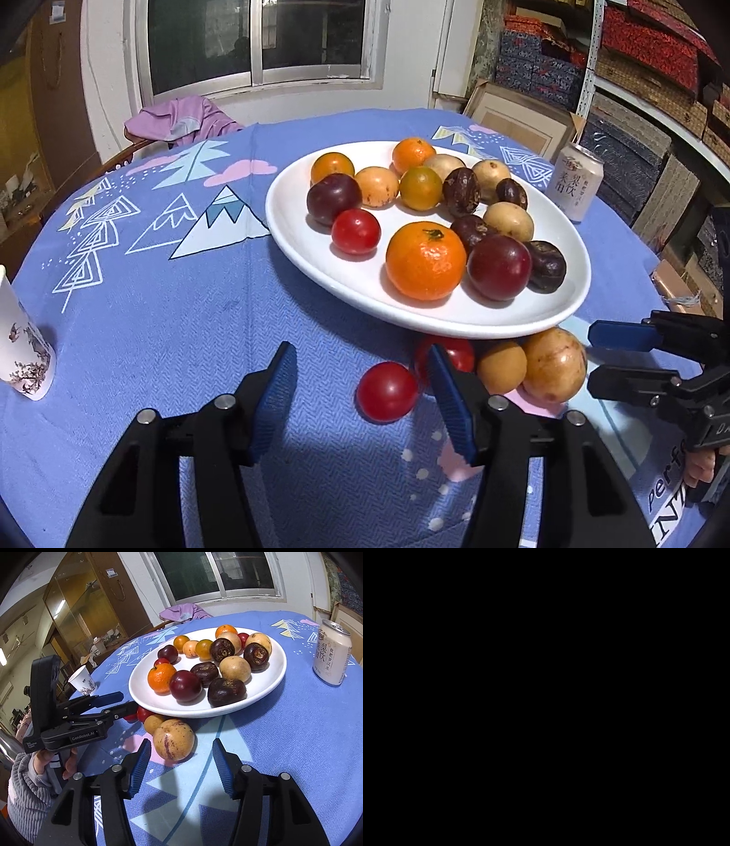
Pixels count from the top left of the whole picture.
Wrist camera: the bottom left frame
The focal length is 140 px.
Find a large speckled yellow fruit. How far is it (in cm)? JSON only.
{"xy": [174, 740], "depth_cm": 12.8}
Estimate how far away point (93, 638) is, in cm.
144.9
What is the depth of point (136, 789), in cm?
7.3
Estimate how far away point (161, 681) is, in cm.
18.8
